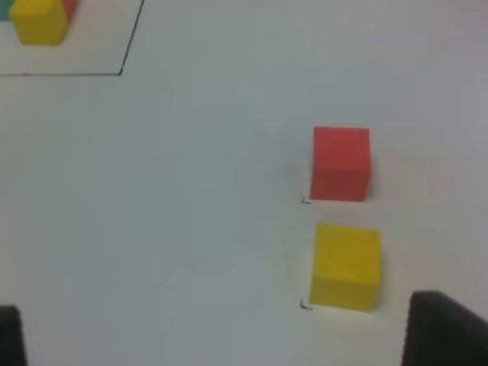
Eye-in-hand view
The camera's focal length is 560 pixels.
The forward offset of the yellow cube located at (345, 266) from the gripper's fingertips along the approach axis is 18cm.
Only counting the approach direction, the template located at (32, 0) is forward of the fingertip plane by 42cm.
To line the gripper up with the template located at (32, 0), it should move 14cm left and 3cm up.
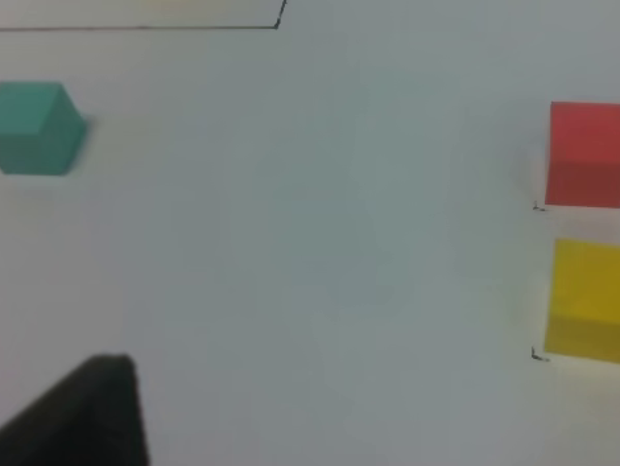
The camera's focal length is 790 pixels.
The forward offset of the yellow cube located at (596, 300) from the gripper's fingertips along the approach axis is 18cm.
